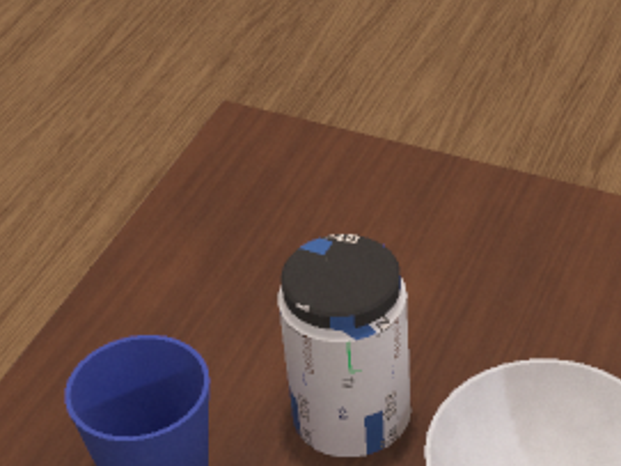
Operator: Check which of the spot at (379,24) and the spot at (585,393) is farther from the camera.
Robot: the spot at (379,24)
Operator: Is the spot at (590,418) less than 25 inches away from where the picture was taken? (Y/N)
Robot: N
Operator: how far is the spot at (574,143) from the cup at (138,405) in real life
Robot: 62.4 inches
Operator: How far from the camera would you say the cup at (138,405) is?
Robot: 37.6 inches
